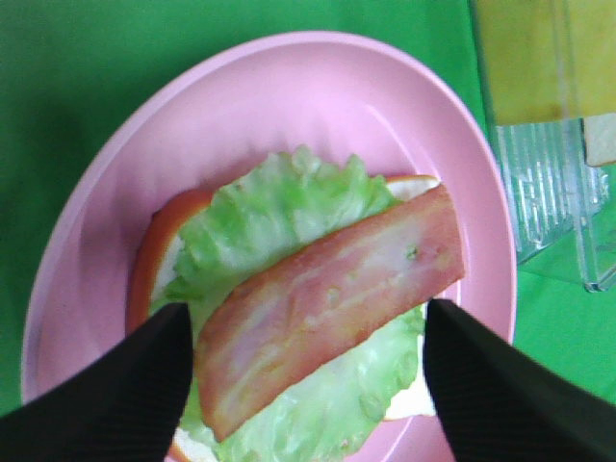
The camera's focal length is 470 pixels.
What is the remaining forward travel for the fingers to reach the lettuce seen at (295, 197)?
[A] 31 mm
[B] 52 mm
B
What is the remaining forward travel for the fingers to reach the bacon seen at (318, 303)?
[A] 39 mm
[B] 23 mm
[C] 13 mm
A
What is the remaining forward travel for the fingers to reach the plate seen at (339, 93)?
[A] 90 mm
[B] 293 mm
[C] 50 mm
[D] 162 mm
A
